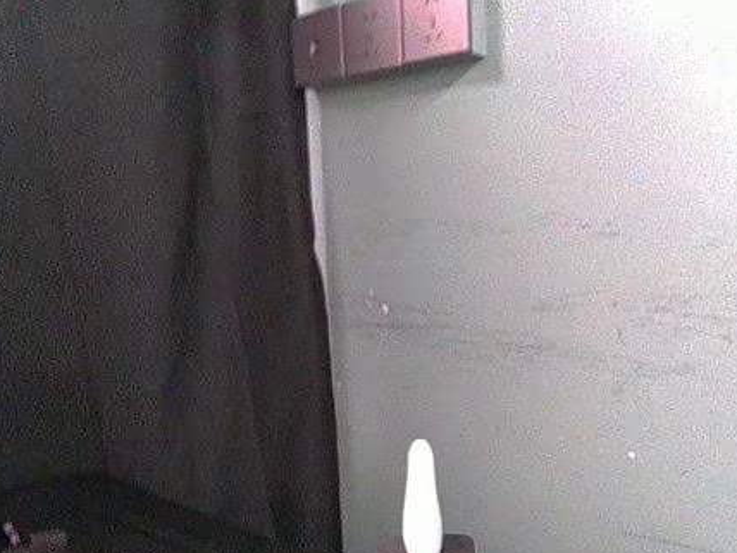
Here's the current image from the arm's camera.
The surface at (181, 429) is at a depth of 88 cm.
The depth of the surface at (557, 333) is 75 cm.
The distance from the camera to the surface at (722, 359) is 65 cm.
The z-distance from the camera to the surface at (402, 464) is 89 cm.
